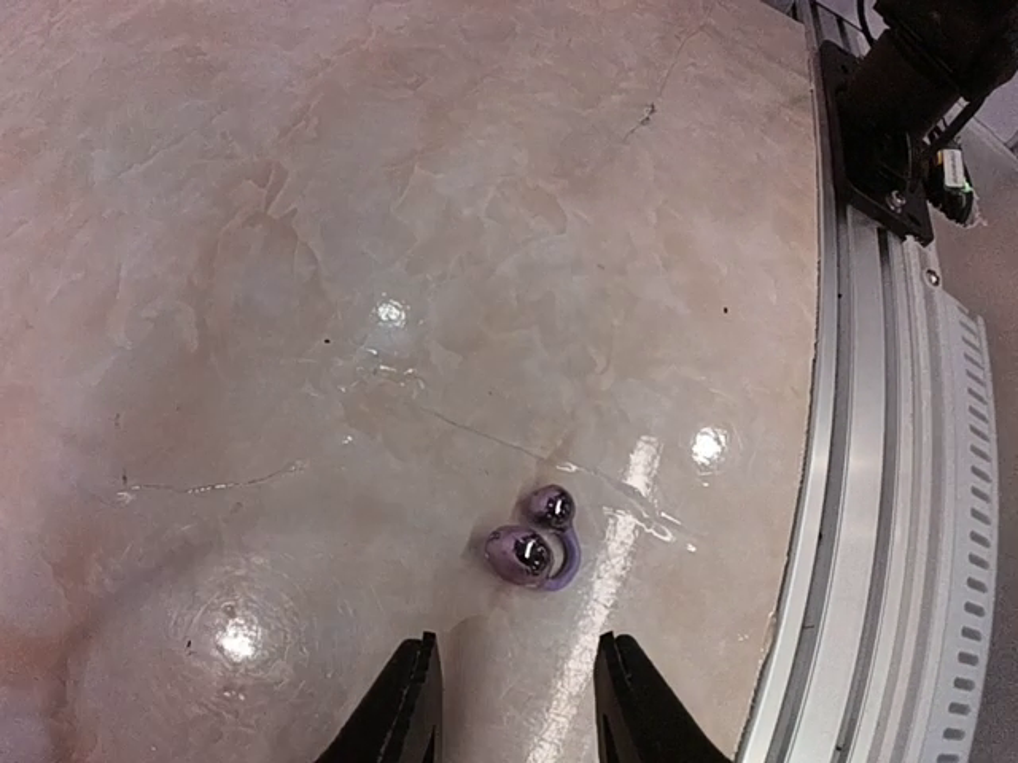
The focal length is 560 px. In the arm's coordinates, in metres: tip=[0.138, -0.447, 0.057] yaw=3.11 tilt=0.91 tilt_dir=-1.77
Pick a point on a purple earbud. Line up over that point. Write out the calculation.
Purple earbud: at (517, 552)
Going straight down, the gripper lands at: (481, 651)
Error right in the picture ≈ 0.008 m
Error up in the picture ≈ 0.025 m
Picture right, in the arm's axes = (cos(yaw), sin(yaw)) = (cos(3.11), sin(3.11)) = (-1.000, 0.032)
Picture up, in the arm's axes = (-sin(yaw), cos(yaw)) = (-0.032, -1.000)
Move = error right × picture right + error up × picture up = 0.008 × (-1.000, 0.032) + 0.025 × (-0.032, -1.000) = (-0.009, -0.025) m
Target = tip + move = (0.138, -0.447) + (-0.009, -0.025) = (0.129, -0.472) m
Length of the move = √((-0.009)² + (-0.025)²) = 0.027 m
Lined up before moving (within 0.02 m)? 0.027 ≥ 0.02, so no
